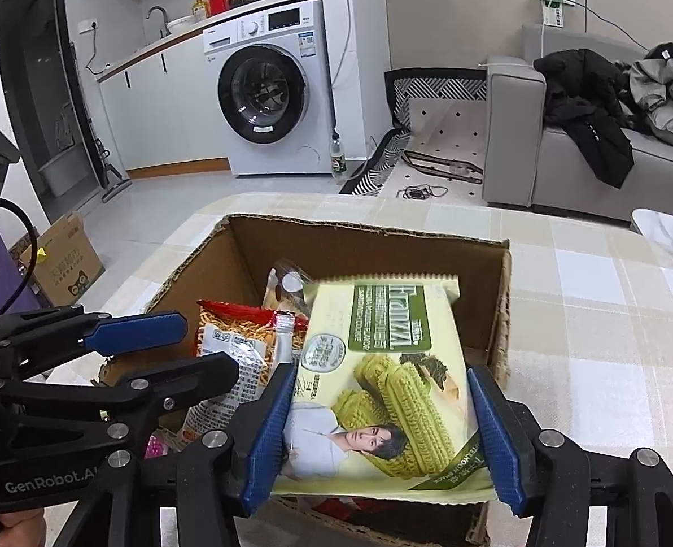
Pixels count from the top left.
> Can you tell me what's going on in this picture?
A black gripper with blue pads holds a pale green snack package over an open cardboard box on a checkered tablecloth, with a washing machine and a grey sofa in the background.
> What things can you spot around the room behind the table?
Washing machine, white cabinets, grey sofa, dark clothing, bottle, cables, cardboard box
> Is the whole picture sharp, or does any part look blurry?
Most of it is reasonably clear, but the top edge of the held package looks a little blurred.
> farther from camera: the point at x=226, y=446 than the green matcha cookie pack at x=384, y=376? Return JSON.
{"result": false}
